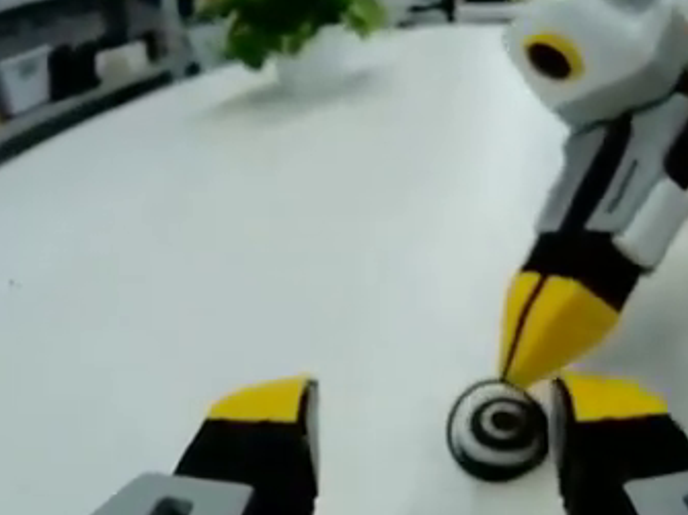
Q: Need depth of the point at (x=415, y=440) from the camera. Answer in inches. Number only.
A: 7.8
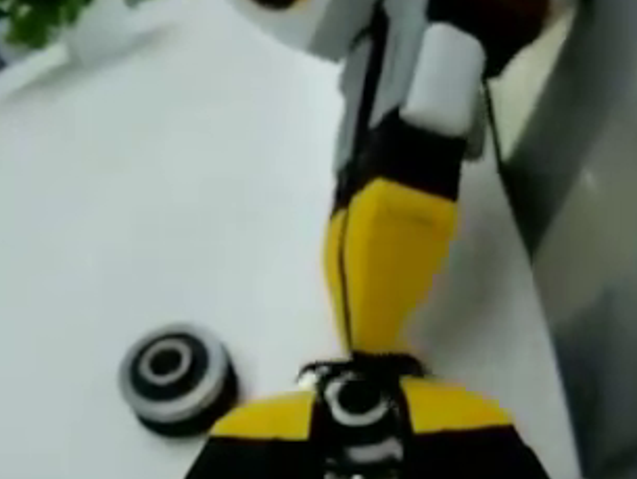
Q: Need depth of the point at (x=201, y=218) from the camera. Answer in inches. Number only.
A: 9.8
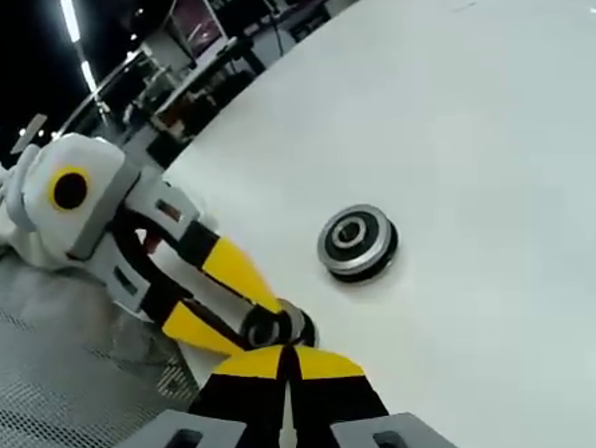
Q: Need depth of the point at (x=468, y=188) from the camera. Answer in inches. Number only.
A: 5.6
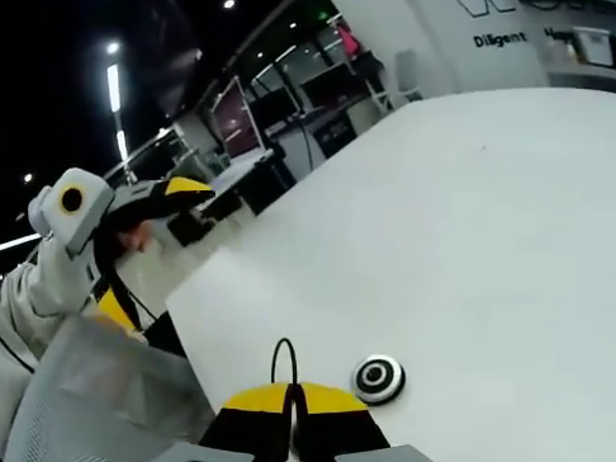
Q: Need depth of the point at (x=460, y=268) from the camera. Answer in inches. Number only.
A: 9.6
